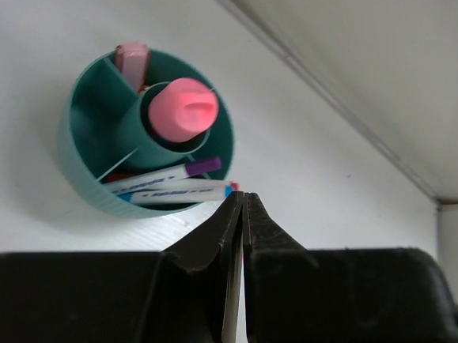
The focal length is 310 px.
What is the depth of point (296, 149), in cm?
51.4
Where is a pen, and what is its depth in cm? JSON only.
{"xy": [179, 171], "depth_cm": 27.0}
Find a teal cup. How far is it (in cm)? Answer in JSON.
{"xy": [104, 136], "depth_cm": 29.6}
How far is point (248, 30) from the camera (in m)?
0.51
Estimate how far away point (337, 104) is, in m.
0.63
